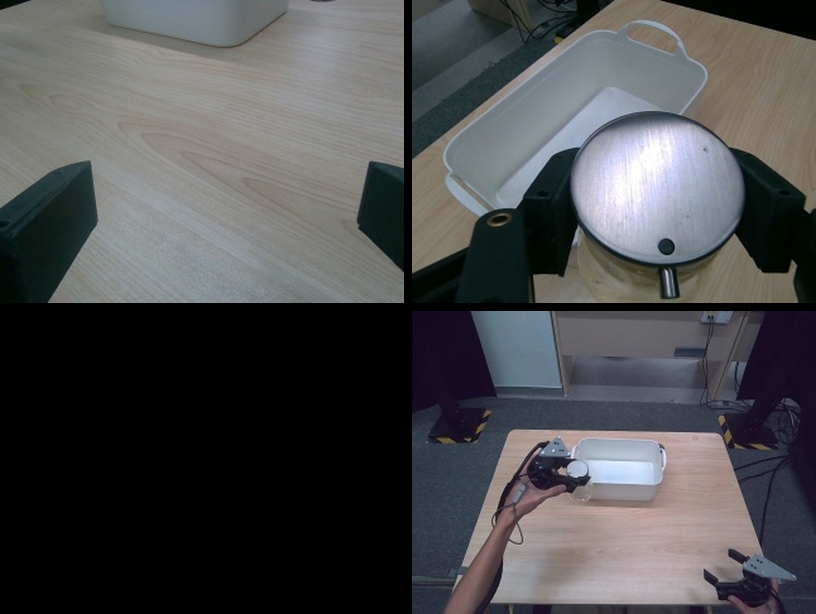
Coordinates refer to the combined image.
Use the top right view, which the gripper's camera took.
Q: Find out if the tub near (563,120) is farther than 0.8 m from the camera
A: nope
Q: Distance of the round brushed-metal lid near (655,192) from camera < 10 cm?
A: yep
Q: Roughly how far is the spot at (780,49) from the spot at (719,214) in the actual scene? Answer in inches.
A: 19.5 in
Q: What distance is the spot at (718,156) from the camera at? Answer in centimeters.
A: 8.1 cm
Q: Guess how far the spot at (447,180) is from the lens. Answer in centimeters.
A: 22.2 cm
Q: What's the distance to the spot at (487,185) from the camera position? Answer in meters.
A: 0.332 m
